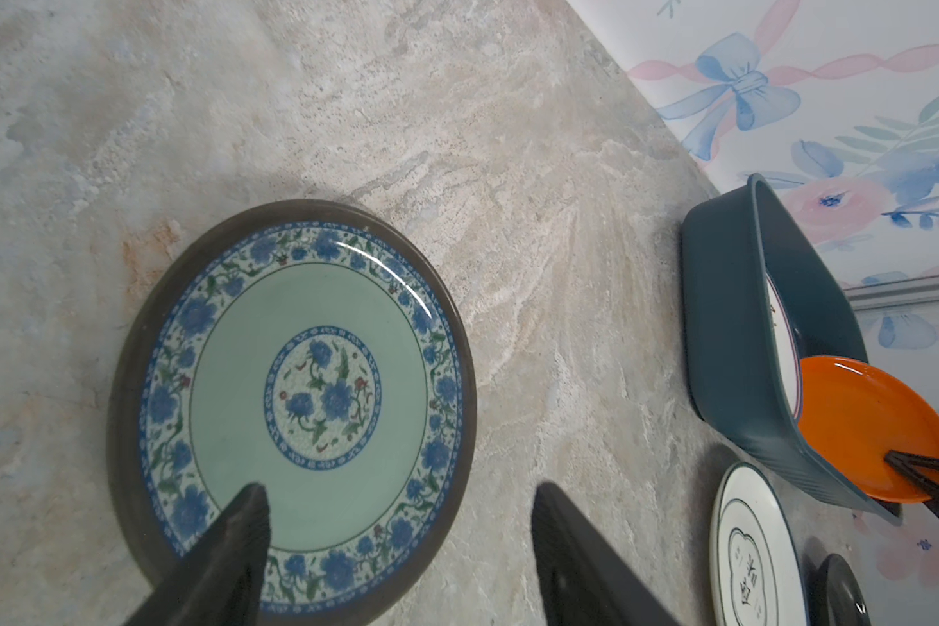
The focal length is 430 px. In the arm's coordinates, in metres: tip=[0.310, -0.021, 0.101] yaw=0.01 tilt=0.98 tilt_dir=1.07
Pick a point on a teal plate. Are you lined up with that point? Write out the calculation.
Teal plate: at (294, 374)
Going straight down, the gripper lands at: (269, 465)
Error right in the picture ≈ 0.006 m
Error up in the picture ≈ 0.032 m
Picture right, in the arm's axes = (cos(yaw), sin(yaw)) = (cos(0.01), sin(0.01)) = (1.000, 0.010)
Picture up, in the arm's axes = (-sin(yaw), cos(yaw)) = (-0.010, 1.000)
Move = error right · picture right + error up · picture up = 0.006 · (1.000, 0.010) + 0.032 · (-0.010, 1.000) = (0.006, 0.032) m
Goal = tip + move = (0.310, -0.021) + (0.006, 0.032) = (0.316, 0.011) m
Distance to move = √(0.006² + 0.032²) = 0.033 m
Lined up (within 0.02 m)? 0.033 ≥ 0.02, so no
